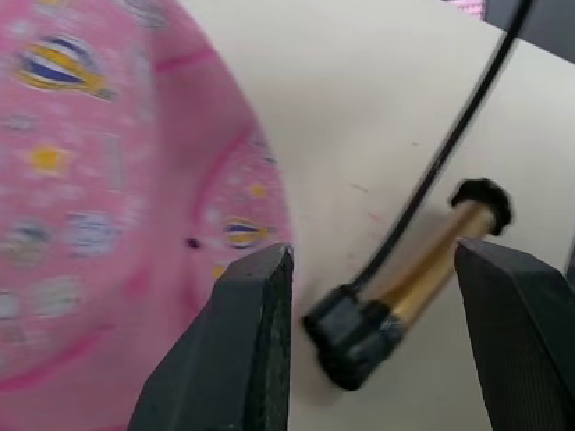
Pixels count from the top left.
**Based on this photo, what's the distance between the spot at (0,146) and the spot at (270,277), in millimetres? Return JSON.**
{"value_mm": 107}

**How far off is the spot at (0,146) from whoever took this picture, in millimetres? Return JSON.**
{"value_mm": 152}

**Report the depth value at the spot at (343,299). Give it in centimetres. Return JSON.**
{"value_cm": 30.1}

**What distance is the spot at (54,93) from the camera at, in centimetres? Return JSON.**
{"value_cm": 16.5}

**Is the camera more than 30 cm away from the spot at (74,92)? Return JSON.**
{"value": false}

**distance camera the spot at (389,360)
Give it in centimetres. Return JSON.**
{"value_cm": 30.5}

